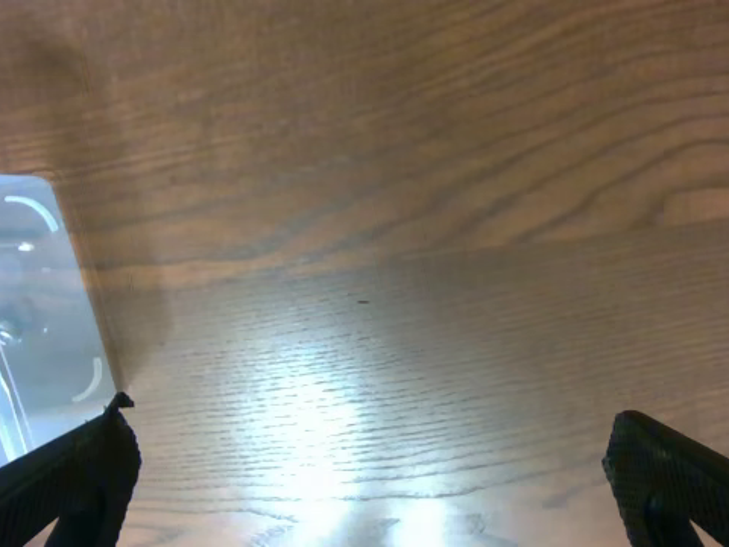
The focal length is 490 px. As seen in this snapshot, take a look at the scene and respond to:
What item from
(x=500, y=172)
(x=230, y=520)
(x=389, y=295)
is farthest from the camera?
(x=230, y=520)

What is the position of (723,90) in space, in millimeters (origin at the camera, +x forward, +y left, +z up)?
(258, -191, 97)

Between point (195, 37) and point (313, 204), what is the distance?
11.9 centimetres

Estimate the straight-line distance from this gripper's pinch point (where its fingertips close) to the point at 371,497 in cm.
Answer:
27.1

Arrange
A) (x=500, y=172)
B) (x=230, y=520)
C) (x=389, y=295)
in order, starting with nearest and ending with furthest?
(x=500, y=172)
(x=389, y=295)
(x=230, y=520)

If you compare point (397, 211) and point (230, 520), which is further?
point (230, 520)

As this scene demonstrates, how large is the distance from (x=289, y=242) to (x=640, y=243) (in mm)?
207

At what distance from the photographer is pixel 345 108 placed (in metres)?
0.285

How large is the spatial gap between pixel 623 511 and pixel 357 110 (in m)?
0.246

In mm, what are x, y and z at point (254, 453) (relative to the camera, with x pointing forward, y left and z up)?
(343, 76, -125)

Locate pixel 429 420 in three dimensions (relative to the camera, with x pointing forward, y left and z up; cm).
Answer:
(32.1, -4.2, -9.5)

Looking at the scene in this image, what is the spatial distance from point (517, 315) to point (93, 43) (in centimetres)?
30.5

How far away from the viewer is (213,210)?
30.9cm

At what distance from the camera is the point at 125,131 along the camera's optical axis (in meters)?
0.305

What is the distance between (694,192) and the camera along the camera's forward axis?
0.271 metres

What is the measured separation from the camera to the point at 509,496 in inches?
12.80

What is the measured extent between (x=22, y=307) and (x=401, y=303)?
215mm

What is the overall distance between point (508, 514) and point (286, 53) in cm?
32.4

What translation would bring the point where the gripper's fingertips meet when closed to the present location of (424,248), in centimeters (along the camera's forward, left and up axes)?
(20.2, -3.6, 5.0)

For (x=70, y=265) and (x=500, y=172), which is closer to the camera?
(x=500, y=172)

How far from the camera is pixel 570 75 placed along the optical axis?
0.266m

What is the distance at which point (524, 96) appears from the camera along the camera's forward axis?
27.1cm

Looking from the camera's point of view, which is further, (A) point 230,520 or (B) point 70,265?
(A) point 230,520

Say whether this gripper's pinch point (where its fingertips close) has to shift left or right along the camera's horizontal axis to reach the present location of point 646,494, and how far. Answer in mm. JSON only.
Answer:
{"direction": "right", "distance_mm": 46}

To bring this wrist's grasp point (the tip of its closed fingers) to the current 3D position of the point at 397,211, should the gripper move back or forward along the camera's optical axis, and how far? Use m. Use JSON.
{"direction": "forward", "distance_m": 0.199}

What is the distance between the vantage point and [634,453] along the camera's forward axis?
0.085m

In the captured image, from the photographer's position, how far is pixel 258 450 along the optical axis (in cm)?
34.2
